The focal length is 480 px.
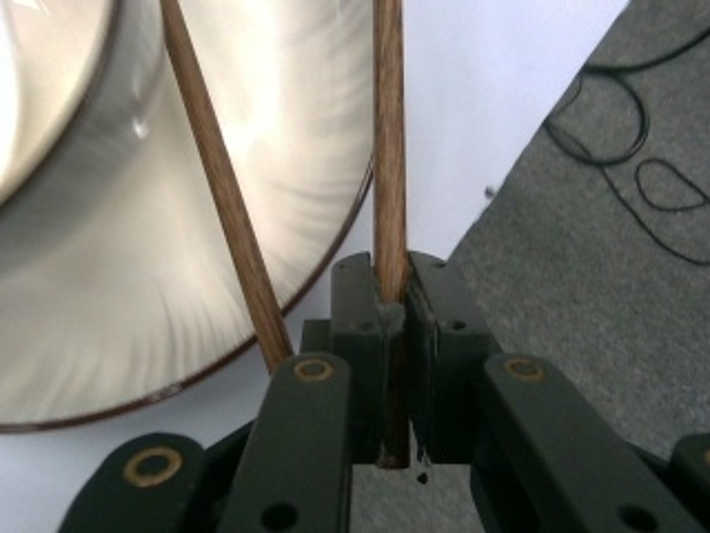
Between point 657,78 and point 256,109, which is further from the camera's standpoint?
point 657,78

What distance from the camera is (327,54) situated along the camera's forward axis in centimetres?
14.3

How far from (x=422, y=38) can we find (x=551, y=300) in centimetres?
73.2

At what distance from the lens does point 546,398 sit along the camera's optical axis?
0.214 feet

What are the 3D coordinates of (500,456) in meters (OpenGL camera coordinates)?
(0.021, -0.027, -0.070)

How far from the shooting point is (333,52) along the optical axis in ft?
0.465

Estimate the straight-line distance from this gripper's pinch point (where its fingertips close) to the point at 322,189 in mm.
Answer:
41

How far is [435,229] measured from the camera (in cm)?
15.8

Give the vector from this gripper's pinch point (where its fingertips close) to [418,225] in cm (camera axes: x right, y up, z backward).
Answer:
(1.4, 2.2, -4.5)

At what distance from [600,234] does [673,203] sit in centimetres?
14.6

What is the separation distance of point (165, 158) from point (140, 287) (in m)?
0.039

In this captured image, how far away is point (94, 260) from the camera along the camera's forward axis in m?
0.139

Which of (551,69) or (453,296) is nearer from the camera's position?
(453,296)

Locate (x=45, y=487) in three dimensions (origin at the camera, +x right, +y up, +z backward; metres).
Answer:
(-0.092, -0.065, -0.140)

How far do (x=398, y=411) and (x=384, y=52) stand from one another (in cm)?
7.2

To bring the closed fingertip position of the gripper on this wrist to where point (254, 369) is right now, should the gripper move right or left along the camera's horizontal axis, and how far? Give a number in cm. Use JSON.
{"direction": "left", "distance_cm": 3.8}

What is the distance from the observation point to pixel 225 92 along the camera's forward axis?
14.7cm

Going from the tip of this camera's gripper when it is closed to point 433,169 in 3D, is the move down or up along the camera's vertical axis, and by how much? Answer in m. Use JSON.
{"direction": "up", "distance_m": 0.040}

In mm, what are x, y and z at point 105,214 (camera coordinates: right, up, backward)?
(-74, 15, -141)

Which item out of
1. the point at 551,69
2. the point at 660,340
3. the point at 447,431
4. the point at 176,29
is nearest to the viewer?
the point at 447,431

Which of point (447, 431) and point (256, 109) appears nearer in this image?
point (447, 431)

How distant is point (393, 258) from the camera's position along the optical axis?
0.321ft

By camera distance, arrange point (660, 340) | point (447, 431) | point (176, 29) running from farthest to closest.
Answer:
1. point (660, 340)
2. point (176, 29)
3. point (447, 431)

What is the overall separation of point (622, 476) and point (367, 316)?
0.044 m

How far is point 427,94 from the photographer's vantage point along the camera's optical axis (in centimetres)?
16.2

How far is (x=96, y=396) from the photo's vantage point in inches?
4.66

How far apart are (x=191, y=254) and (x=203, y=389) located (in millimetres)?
41
